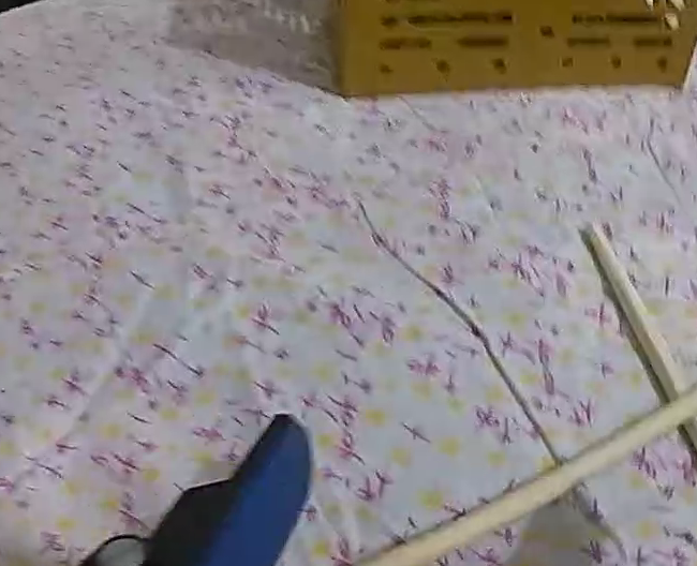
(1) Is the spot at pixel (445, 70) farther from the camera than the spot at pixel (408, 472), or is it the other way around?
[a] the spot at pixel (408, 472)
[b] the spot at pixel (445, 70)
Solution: b
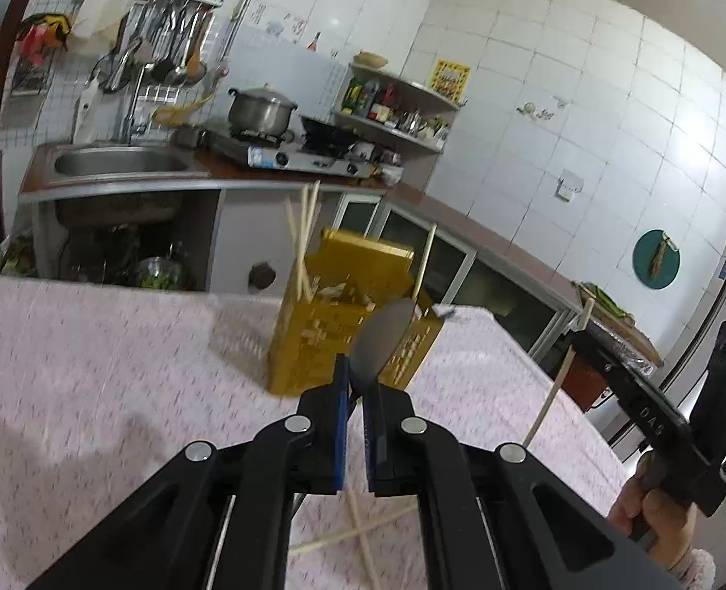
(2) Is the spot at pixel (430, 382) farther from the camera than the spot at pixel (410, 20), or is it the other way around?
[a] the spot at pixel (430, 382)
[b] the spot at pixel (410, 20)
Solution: b
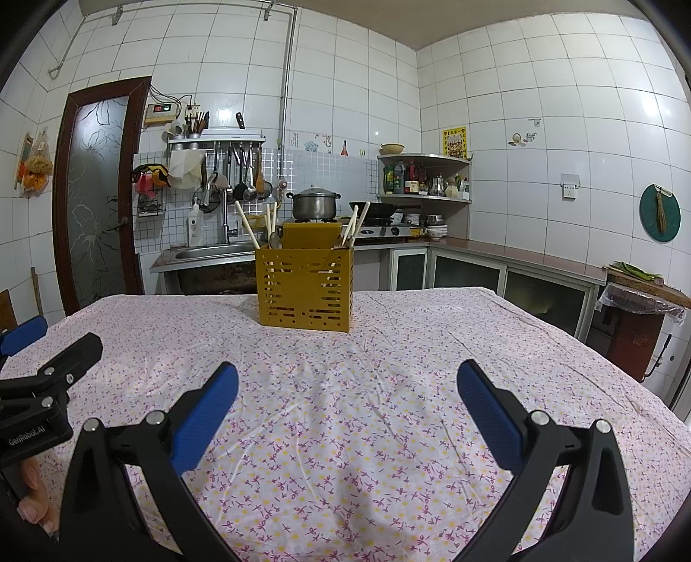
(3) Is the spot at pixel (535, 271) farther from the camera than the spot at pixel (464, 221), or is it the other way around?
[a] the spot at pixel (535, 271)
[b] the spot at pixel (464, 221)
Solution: b
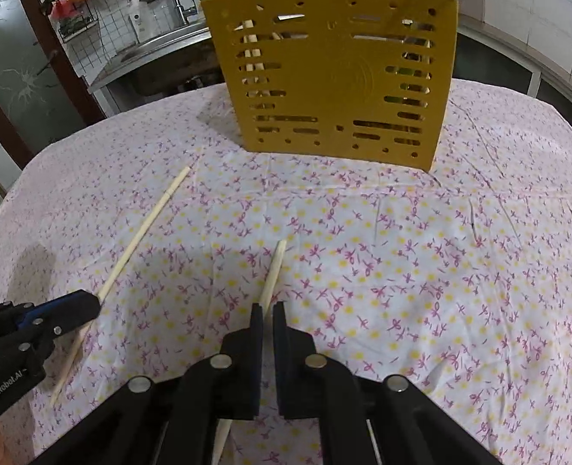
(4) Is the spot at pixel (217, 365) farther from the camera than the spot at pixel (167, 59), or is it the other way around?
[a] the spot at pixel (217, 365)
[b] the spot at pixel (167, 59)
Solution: b
